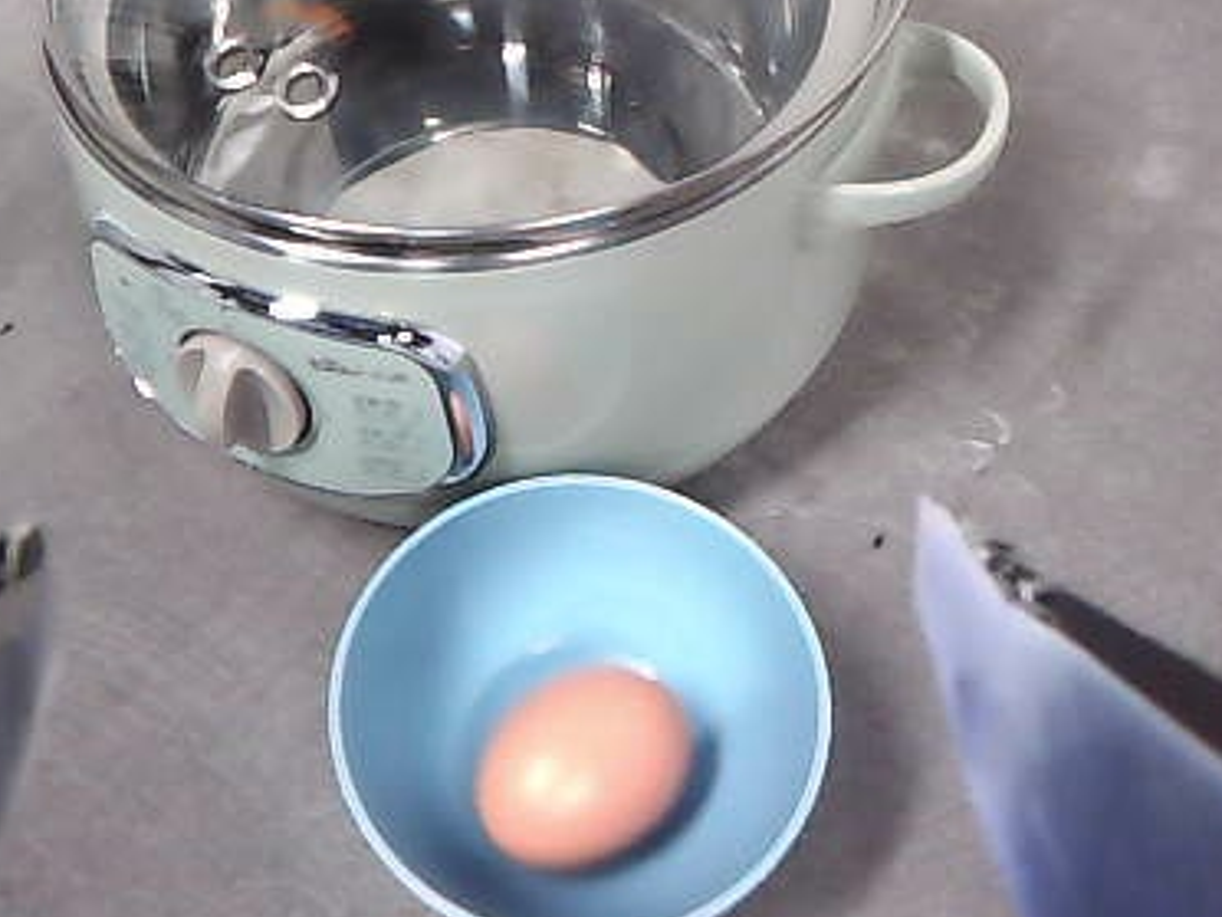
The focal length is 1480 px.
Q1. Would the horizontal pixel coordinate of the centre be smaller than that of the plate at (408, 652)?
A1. no

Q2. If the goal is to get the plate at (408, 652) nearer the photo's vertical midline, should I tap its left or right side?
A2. left

